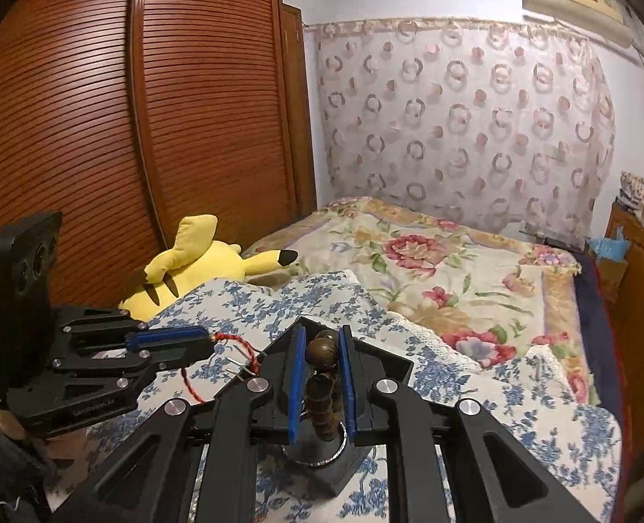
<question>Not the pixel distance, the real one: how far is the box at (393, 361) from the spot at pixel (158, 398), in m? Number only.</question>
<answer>0.272</answer>
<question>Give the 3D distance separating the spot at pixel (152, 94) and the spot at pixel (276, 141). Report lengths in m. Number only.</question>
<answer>0.649</answer>
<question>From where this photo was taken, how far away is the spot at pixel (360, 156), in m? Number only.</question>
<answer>2.042</answer>
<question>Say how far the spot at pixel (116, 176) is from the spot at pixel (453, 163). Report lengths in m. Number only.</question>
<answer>1.927</answer>
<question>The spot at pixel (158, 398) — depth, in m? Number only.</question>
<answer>0.250</answer>
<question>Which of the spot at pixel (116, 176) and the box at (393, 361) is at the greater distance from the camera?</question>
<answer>spot at pixel (116, 176)</answer>
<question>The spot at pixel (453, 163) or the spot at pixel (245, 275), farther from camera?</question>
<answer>spot at pixel (453, 163)</answer>
